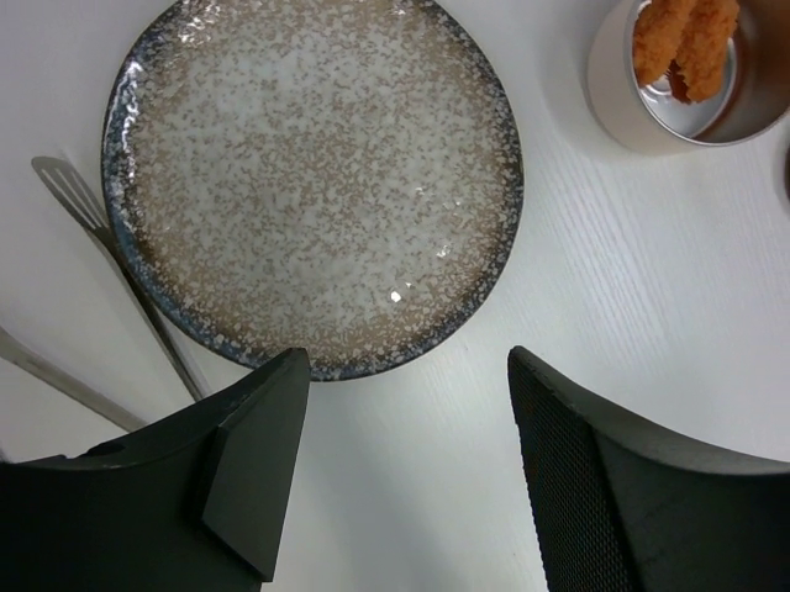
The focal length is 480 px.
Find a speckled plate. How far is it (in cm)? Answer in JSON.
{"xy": [311, 157], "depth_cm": 32.8}
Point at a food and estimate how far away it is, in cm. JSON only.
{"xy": [681, 36], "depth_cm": 30.5}
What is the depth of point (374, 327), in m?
0.347
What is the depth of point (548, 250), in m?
0.353
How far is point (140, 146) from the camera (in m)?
0.315
